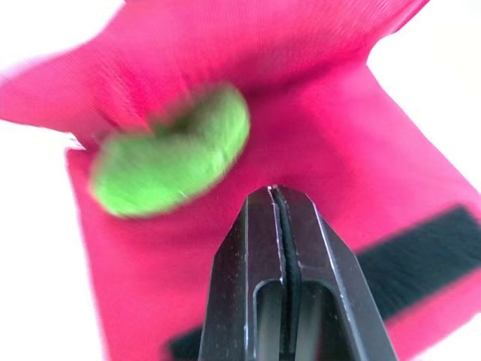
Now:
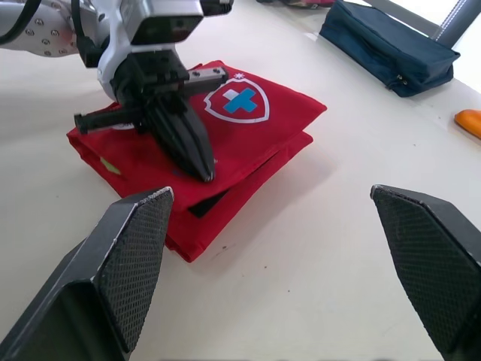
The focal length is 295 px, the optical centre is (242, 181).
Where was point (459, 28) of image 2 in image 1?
out of view
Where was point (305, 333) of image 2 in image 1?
out of view
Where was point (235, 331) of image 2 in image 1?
out of view
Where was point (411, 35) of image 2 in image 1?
out of view
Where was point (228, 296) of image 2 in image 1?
out of view
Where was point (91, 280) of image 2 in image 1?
on the gripper
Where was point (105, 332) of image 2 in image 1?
on the gripper
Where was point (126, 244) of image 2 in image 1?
on the gripper
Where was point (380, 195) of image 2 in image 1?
on the gripper
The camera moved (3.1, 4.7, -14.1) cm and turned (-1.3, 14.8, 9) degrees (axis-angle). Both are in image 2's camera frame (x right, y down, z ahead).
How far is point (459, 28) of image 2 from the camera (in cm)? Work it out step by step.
Match in image 1: out of view, so can't triangulate
Depth ≈ 65.9 cm
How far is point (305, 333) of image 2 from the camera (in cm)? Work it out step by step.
Match in image 1: out of view, so can't triangulate
Depth ≈ 20.5 cm
